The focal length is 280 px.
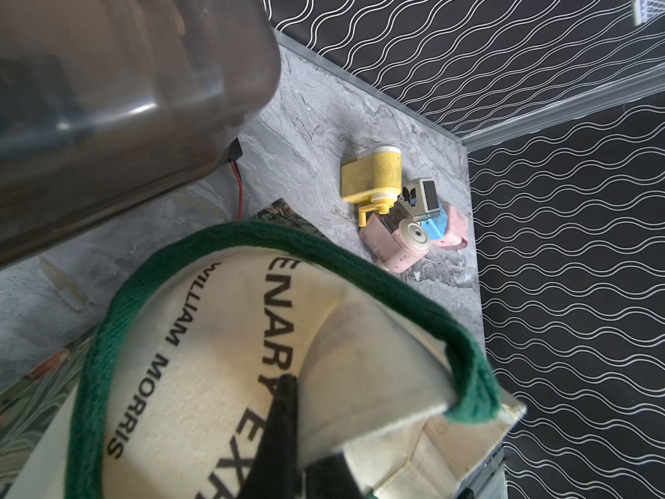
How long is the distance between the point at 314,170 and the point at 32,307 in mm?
320

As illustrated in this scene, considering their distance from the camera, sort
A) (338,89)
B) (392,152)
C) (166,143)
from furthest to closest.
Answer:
(338,89)
(392,152)
(166,143)

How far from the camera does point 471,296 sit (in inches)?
29.08

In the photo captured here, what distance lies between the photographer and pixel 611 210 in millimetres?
633

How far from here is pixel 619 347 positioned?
623mm

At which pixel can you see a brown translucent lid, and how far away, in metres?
(61,108), 0.059 metres

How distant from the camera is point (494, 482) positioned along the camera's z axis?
2.364 ft

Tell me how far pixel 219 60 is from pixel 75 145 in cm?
4.6

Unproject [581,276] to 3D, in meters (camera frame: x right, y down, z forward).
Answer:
(0.534, 0.053, 0.665)

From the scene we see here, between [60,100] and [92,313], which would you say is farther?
[92,313]

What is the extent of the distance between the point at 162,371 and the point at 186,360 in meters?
0.011

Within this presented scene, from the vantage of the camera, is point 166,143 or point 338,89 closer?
point 166,143

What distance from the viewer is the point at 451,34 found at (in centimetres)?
44.7

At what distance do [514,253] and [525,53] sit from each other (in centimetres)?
42.6

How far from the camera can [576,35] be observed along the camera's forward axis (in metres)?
0.474

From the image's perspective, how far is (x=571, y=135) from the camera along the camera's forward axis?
675mm

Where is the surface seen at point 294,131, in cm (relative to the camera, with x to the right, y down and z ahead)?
(-5.3, -15.1, 37.3)

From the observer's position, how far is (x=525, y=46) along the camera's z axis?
1.599 ft
